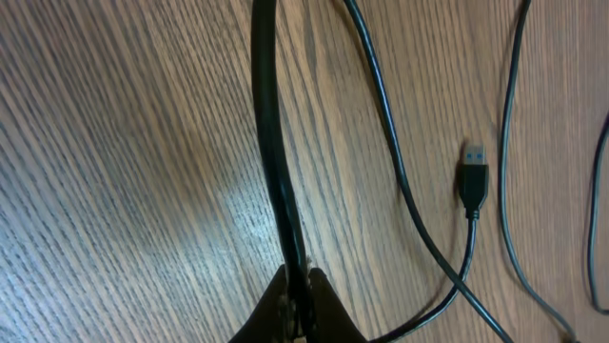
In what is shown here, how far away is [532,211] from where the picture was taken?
0.825 ft

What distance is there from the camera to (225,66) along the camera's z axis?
0.453 feet

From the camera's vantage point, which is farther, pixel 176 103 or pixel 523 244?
pixel 523 244

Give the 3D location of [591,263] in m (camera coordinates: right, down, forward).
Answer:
(0.281, 0.090, 0.301)

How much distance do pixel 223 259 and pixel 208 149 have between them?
0.055m

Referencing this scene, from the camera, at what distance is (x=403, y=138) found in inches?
7.30

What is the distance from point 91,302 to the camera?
13.2 cm

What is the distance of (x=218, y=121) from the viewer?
0.141m

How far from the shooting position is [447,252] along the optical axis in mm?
218

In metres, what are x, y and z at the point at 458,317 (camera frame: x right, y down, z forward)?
(0.117, 0.112, 0.235)

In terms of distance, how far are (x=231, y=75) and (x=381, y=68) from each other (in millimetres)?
82

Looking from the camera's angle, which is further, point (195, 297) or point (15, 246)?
point (195, 297)

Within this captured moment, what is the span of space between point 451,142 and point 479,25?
0.076 metres

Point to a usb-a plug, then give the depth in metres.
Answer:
(475, 178), 0.205 metres

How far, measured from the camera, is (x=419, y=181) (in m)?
0.196

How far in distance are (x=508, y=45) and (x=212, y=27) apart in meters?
0.195

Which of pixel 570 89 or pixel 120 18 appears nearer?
pixel 120 18

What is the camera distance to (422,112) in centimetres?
18.8
